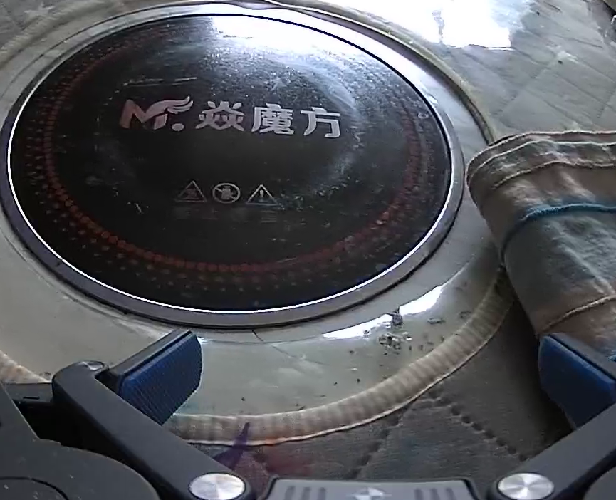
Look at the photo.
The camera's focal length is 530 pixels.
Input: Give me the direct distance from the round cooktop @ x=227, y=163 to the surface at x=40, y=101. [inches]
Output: 4.4
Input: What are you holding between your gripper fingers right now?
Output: Nothing; the gripper is open and empty.
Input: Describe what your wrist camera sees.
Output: A round black disc with a metal rim, a white logo and Chinese characters sits on a pale round mat with a fabric edge. A folded cloth with a blue stripe lies to the right, over a quilted grey surface. Two dark gripper fingers with blue pads reach in from the bottom of the view.
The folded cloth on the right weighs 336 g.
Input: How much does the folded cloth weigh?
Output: 336 g
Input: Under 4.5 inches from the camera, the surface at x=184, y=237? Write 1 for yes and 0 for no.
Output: 0
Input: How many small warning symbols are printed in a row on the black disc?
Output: Three
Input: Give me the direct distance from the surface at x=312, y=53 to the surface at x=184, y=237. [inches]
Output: 6.3
